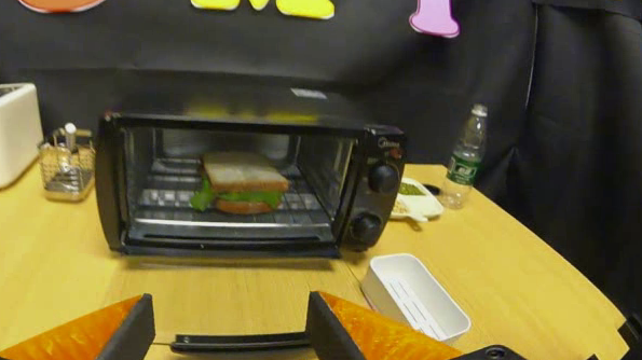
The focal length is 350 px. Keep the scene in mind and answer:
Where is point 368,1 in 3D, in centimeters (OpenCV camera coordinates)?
(13.4, -46.0, 70.1)

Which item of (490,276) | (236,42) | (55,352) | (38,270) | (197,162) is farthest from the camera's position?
(236,42)

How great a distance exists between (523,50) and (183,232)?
42.71 inches

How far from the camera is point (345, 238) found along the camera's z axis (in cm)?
40.5

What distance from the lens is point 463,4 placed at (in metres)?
0.769

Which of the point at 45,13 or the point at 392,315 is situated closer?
the point at 392,315

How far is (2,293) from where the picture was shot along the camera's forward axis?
0.217 meters

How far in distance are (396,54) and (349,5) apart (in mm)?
172

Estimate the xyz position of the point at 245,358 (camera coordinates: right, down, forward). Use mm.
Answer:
(-55, 178, 258)

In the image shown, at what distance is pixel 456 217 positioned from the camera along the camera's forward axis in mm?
581

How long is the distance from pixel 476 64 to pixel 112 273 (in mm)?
975

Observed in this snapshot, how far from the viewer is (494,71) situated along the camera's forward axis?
2.861ft

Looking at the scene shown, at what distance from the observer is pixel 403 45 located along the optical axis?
763 mm

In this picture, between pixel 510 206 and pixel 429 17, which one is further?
pixel 510 206

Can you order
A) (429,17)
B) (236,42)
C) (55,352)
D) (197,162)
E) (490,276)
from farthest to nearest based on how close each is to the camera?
(429,17)
(236,42)
(197,162)
(490,276)
(55,352)

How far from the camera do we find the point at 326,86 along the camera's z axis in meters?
0.742

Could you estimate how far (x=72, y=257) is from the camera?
0.309m

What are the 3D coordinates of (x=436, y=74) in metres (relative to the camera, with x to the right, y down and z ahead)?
(0.310, -0.293, 0.820)

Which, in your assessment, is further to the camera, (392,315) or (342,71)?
(342,71)

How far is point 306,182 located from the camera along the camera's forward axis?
1.615ft

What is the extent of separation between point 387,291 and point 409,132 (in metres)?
0.616

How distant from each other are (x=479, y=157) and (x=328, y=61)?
1.298 feet

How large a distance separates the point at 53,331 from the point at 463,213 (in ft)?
2.055
